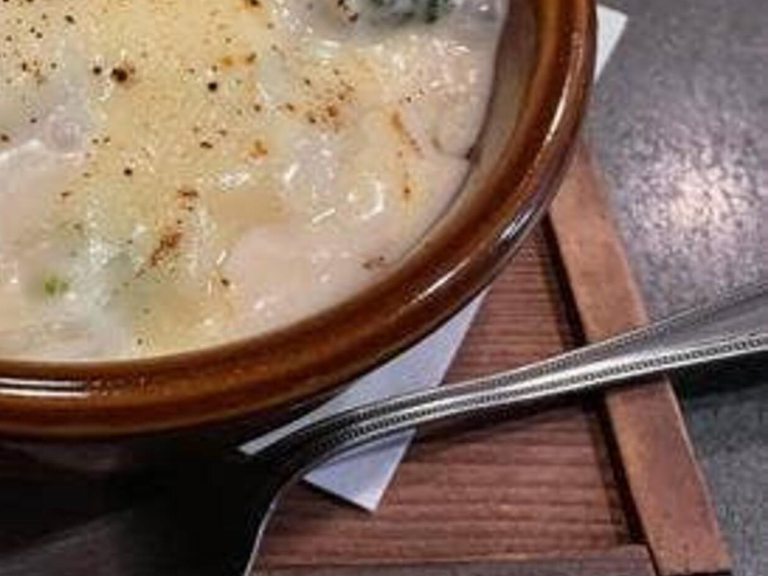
[INFO] lens-to-white paper napkin distance: 369 millimeters
[INFO] direct distance the white paper napkin at pixel <411, 368>–the white cream sauce at pixel <55, 34>: 75 millimeters
